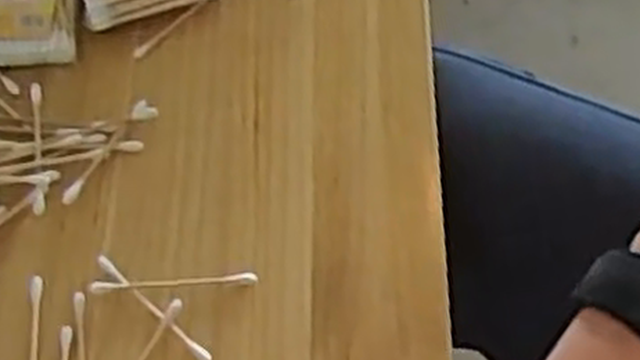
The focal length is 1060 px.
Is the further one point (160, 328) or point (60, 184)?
point (60, 184)

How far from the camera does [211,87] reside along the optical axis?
20.84 inches

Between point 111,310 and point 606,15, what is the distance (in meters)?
0.915

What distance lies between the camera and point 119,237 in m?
0.474

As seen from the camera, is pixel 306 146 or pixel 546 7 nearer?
pixel 306 146

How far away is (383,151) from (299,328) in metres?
0.104

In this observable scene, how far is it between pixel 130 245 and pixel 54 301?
0.042m

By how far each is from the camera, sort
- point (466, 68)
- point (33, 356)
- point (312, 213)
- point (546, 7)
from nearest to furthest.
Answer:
point (33, 356), point (312, 213), point (466, 68), point (546, 7)

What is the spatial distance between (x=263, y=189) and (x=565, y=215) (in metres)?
0.193

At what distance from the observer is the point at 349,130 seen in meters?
0.515

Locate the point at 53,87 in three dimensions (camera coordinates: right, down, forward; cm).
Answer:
(-13.2, -4.6, 52.0)

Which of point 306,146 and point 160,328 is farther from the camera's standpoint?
point 306,146

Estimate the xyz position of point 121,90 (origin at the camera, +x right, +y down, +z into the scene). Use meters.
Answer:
(-0.099, -0.045, 0.524)

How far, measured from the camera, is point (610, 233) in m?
0.594

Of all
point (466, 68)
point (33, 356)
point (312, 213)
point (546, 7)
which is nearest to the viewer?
point (33, 356)

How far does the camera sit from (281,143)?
511 mm

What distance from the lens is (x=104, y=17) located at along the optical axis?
53.5 cm

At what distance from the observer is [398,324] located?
1.500ft

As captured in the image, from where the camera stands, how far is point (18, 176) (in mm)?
484

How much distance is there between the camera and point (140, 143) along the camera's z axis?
50.8cm

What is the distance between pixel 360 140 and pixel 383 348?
0.360ft

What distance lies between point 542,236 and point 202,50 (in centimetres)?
22.0

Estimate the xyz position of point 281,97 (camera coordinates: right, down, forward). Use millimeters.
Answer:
(-19, -41, 525)
